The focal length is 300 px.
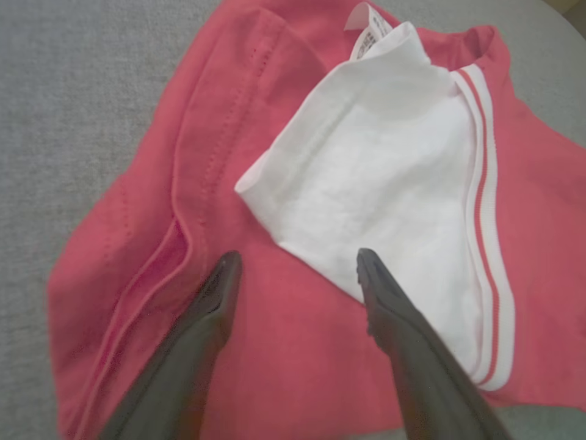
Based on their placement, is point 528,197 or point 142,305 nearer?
point 142,305

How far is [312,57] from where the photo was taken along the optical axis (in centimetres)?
11.5

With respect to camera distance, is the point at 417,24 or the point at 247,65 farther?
the point at 417,24

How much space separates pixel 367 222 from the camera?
4.65 inches

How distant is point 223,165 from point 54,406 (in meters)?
0.084

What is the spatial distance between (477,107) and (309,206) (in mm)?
105

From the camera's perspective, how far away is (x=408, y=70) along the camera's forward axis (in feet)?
0.428

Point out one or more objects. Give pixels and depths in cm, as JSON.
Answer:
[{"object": "garment", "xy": [566, 244], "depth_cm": 14.8}]

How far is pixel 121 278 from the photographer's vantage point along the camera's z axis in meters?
0.078

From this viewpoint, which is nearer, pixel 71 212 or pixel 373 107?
pixel 71 212

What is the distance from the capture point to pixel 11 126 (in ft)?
0.309

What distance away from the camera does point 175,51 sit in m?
0.126

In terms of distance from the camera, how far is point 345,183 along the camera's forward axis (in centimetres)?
11.7

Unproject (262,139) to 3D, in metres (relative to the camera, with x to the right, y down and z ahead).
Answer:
(-0.011, -0.029, 0.110)

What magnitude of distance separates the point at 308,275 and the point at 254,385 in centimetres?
4.1

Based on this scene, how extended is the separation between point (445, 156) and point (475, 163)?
0.020 m

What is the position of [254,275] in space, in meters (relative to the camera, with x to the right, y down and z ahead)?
(-0.013, 0.019, 0.103)

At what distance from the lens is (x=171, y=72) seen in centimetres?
12.1
